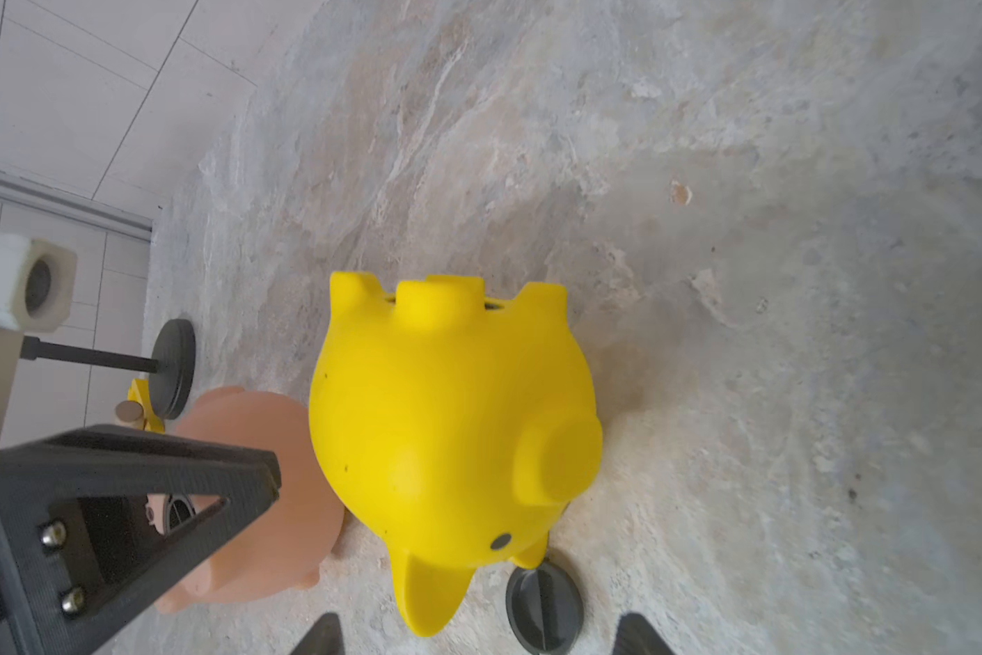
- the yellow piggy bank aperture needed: 10 cm
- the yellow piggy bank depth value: 13 cm
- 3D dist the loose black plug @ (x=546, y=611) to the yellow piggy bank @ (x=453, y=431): 11 cm
